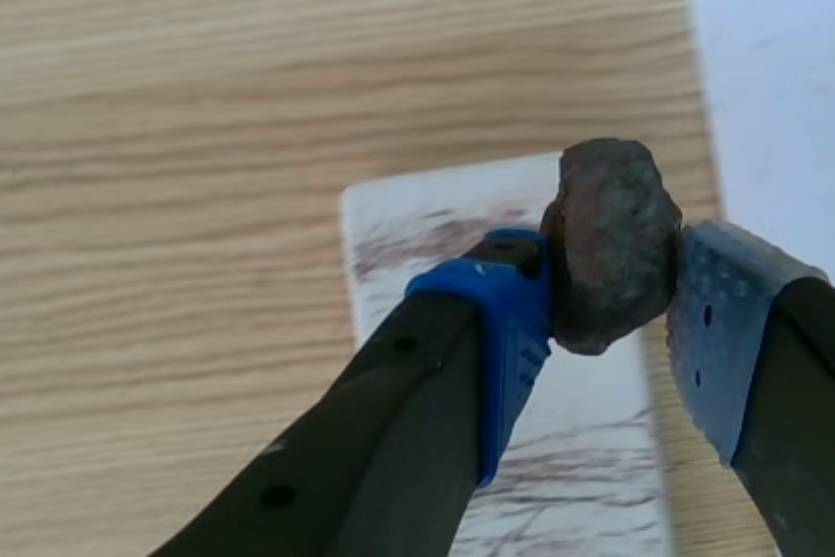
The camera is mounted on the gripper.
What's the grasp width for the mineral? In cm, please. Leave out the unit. 2.1
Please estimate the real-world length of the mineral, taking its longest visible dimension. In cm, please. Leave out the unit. 3.5
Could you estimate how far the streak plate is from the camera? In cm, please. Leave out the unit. 16.5
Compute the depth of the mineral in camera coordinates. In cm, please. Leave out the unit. 12.6
